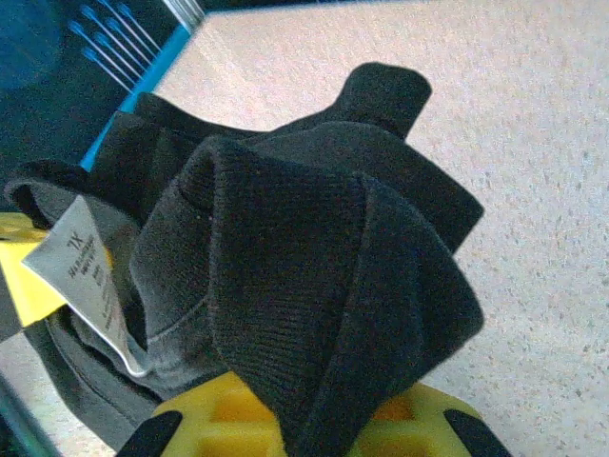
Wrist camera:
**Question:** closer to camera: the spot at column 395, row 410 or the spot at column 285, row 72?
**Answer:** the spot at column 395, row 410

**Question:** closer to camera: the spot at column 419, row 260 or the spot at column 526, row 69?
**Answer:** the spot at column 419, row 260

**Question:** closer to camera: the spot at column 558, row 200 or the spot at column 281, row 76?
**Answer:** the spot at column 558, row 200

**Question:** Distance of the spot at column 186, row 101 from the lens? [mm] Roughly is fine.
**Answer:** 625 mm

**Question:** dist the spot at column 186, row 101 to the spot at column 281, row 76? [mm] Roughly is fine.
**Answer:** 182 mm

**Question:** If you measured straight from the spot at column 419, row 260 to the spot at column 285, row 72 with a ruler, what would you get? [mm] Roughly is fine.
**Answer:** 537 mm

